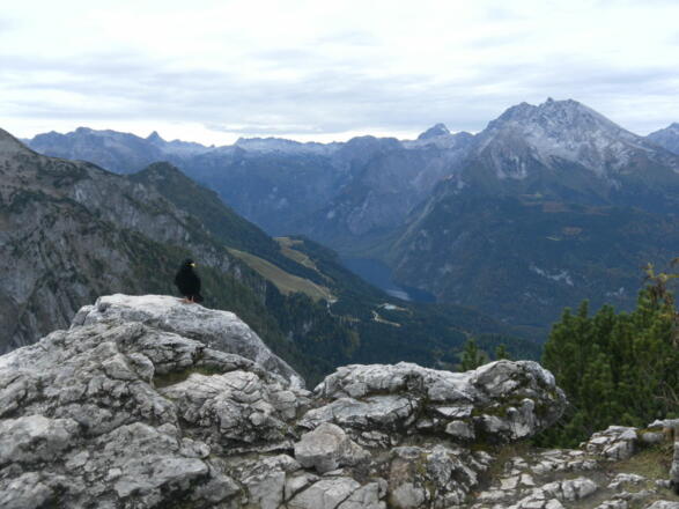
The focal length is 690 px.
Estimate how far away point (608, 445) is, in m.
3.975
